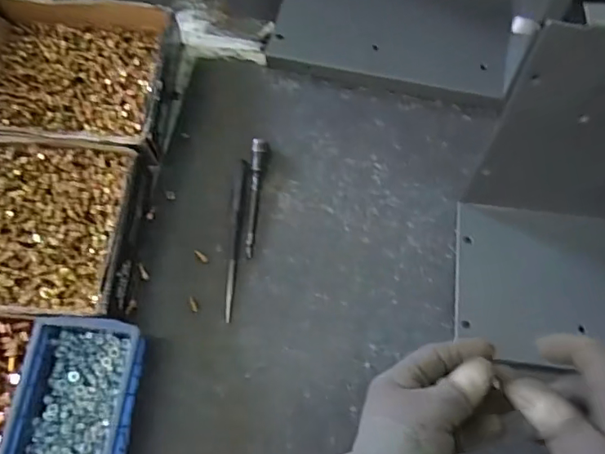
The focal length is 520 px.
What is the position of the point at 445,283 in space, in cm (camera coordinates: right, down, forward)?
(14.7, 5.9, 52.9)

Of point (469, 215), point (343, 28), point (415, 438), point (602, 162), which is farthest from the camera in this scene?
point (343, 28)

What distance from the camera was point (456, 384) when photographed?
0.356 metres

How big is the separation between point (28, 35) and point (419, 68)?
46.2 centimetres

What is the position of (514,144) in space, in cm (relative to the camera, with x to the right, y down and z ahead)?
(18.8, -7.3, 45.1)

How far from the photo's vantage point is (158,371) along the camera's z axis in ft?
1.702

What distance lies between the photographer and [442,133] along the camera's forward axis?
23.38 inches

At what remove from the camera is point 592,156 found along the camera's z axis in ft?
1.547

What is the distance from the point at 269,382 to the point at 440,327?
178 mm

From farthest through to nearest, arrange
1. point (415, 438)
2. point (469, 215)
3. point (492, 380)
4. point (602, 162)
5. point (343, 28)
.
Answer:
point (343, 28)
point (469, 215)
point (602, 162)
point (492, 380)
point (415, 438)

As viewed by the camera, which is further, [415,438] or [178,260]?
[178,260]

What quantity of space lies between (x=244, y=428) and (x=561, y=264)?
0.366 m

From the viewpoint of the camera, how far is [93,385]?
50.6 centimetres

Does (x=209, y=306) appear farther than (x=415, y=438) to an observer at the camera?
Yes

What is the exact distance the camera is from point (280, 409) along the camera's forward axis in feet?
1.643

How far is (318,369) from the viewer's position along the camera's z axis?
0.507 m

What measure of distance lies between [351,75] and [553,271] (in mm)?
319

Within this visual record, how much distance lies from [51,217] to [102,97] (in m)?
0.153

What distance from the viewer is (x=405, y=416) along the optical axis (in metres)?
0.333

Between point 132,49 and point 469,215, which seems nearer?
point 469,215

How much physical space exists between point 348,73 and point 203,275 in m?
0.289

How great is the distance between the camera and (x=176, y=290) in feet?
1.784

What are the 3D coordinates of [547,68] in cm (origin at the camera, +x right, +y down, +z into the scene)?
(17.9, -11.6, 37.0)
